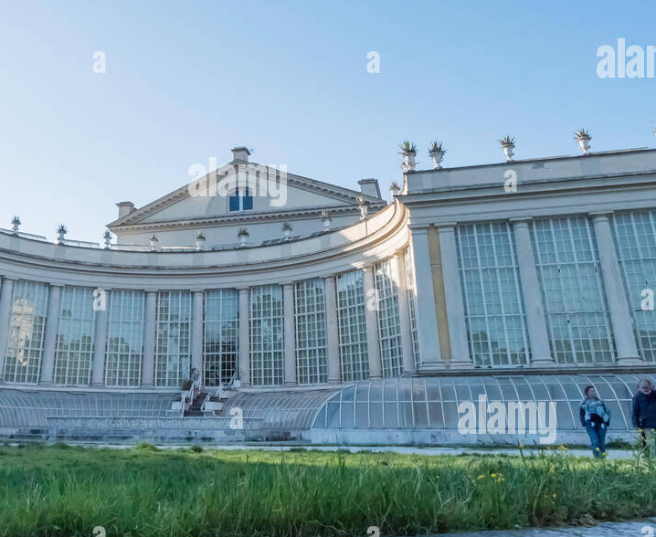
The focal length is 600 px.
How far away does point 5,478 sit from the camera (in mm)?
6191

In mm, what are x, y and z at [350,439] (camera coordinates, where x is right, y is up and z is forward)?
(719, -6488, 23901)

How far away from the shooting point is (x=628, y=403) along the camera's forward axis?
81.5ft

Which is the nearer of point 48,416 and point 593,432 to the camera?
point 593,432

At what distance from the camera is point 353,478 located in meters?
4.46

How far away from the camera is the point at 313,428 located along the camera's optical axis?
25316 millimetres

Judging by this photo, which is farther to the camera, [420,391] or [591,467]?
[420,391]

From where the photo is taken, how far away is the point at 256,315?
39.0 metres

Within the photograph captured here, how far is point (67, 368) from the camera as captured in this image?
35.8 meters

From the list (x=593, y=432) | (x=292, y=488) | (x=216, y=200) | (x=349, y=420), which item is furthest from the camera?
(x=216, y=200)

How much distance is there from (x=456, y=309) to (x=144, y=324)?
806 inches

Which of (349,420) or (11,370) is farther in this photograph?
(11,370)

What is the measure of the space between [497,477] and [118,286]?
37.0 meters

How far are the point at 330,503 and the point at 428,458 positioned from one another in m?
8.29

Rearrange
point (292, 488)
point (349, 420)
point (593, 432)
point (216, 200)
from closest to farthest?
point (292, 488)
point (593, 432)
point (349, 420)
point (216, 200)

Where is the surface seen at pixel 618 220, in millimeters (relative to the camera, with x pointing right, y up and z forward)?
(13152, 2314, 30102)

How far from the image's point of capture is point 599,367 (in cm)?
2819

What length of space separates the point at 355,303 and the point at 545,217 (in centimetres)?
1107

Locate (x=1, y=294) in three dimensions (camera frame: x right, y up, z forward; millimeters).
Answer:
(-19467, -1624, 33703)

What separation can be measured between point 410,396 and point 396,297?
7731mm

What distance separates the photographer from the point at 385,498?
12.8ft

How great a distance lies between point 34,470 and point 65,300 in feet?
105

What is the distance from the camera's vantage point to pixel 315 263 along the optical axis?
122ft
